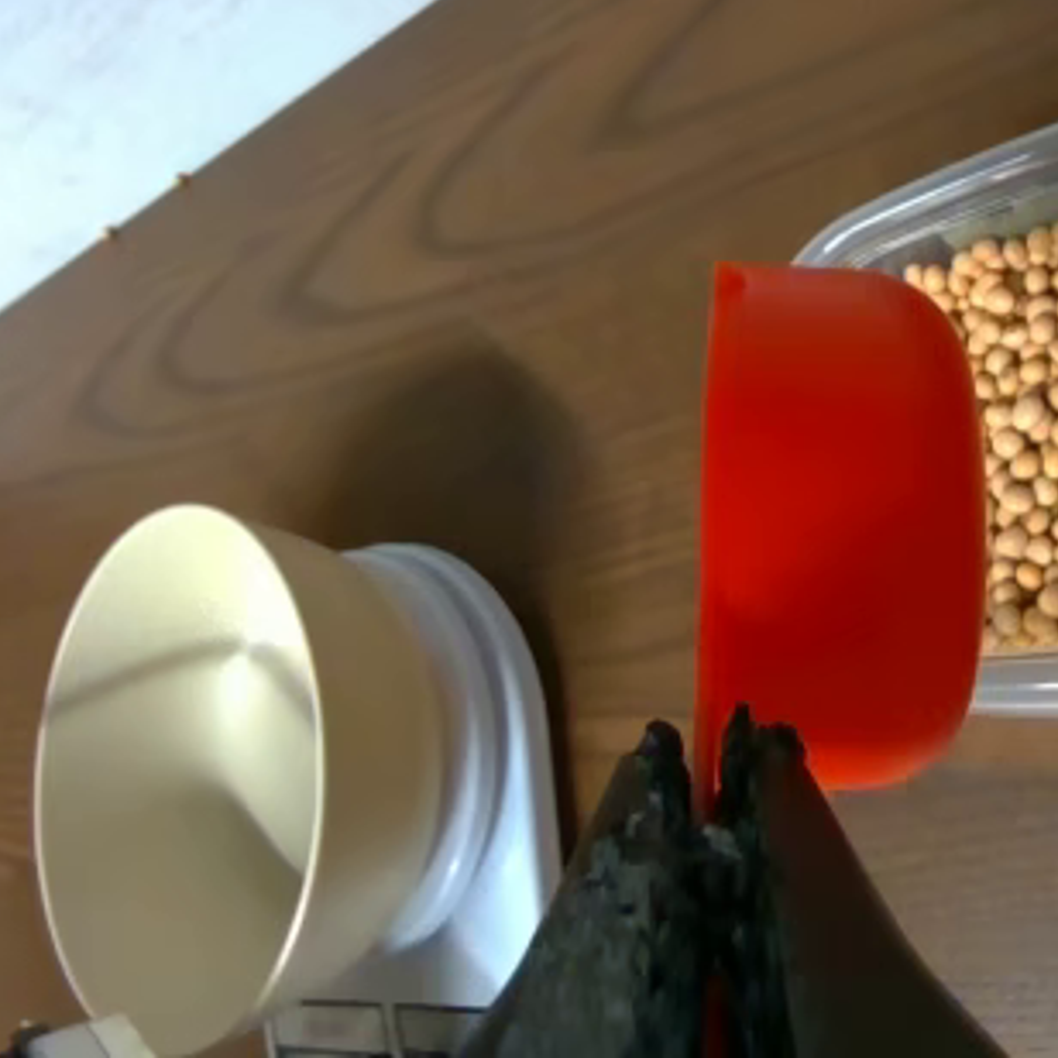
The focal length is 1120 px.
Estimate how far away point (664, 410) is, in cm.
37.9
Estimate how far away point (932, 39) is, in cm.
33.9
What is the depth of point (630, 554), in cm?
37.9
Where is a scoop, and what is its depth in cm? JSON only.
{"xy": [843, 444], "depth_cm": 10.9}
